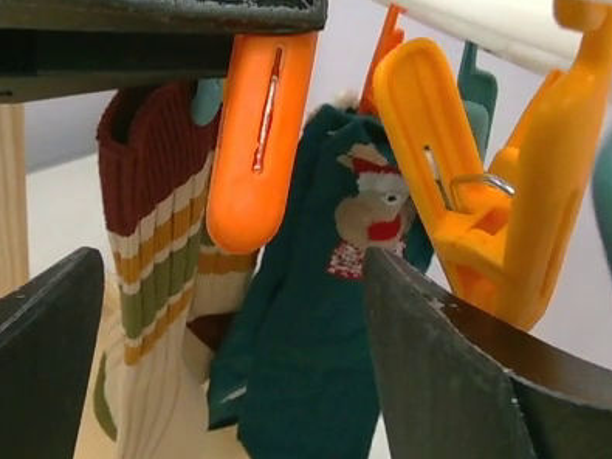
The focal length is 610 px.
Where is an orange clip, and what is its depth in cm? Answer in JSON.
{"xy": [267, 87], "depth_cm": 11.8}
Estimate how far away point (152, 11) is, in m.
0.110
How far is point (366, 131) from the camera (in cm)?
24.9
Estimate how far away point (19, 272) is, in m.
0.480
